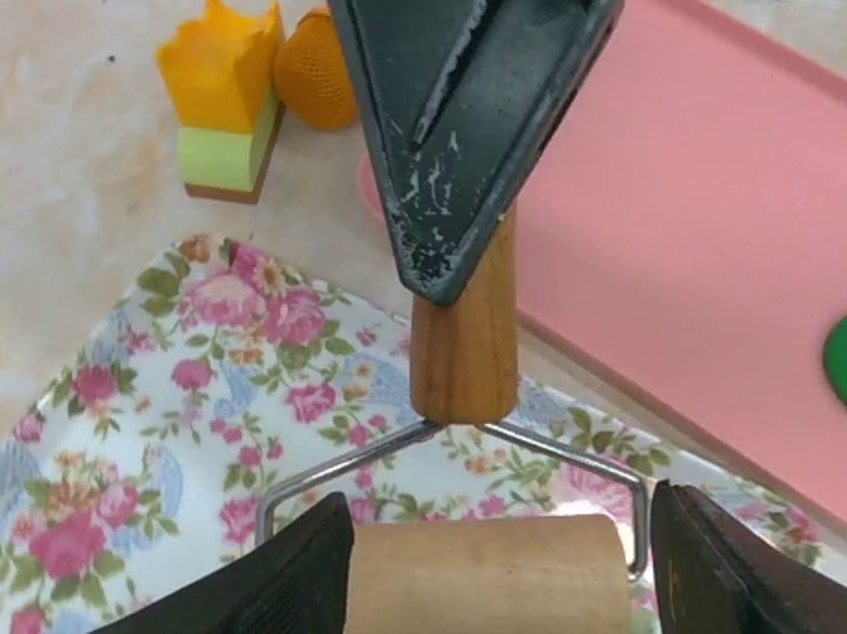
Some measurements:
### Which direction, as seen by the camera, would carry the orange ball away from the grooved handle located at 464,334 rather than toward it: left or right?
Left

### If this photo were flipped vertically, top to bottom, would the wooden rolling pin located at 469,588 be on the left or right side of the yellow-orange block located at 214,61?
Right

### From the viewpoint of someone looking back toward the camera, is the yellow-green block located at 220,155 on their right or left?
Right

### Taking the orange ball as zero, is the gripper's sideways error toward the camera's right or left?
Right

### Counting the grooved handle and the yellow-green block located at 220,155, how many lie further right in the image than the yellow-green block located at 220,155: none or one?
One

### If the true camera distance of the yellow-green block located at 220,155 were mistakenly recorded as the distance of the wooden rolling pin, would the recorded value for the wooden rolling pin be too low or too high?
Too high

